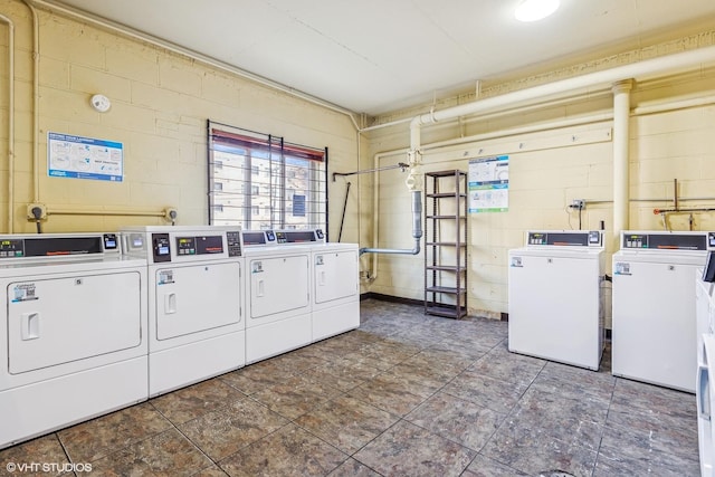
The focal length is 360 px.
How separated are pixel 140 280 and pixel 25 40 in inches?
78.9

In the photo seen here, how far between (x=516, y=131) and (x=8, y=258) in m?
4.69

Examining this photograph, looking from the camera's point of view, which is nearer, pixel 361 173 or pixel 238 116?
pixel 238 116

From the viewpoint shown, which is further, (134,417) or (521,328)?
(521,328)

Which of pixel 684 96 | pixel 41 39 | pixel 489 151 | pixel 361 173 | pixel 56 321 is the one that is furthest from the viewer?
pixel 361 173

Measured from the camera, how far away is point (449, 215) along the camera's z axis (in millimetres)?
4723

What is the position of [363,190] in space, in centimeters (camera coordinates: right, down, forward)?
(10, -74, 555)

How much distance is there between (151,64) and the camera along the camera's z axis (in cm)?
325

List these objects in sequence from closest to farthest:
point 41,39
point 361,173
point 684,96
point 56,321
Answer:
point 56,321, point 41,39, point 684,96, point 361,173

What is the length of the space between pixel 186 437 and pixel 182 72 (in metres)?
3.18

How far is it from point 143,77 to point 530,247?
13.1ft

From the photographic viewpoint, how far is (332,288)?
3809 mm

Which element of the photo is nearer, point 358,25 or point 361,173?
point 358,25

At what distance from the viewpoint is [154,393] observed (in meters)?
2.47

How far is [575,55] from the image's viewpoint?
357 cm

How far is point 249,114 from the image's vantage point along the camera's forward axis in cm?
404

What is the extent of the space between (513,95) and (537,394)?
291cm

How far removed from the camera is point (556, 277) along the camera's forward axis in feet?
9.98

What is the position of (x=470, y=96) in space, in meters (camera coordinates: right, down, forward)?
(1.44, -1.80, 4.53)

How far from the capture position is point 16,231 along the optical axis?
8.48 ft

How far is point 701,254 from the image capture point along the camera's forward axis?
2637 mm

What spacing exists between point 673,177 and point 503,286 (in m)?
1.93

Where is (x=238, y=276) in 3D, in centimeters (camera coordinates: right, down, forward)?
(-98, 31, 295)
